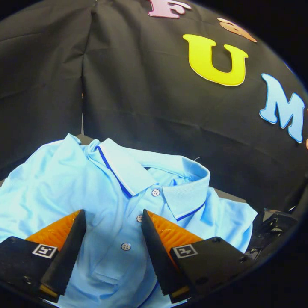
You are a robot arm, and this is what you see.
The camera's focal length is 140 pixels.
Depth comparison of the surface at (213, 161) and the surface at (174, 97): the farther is the surface at (213, 161).
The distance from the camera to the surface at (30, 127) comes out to three hundred ninety-five millimetres.
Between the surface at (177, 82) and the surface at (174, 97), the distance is eighty-five millimetres.
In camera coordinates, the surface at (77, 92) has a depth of five hundred three millimetres.
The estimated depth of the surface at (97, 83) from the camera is five hundred twenty-seven millimetres.
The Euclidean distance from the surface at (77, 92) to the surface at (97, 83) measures one hundred three millimetres.
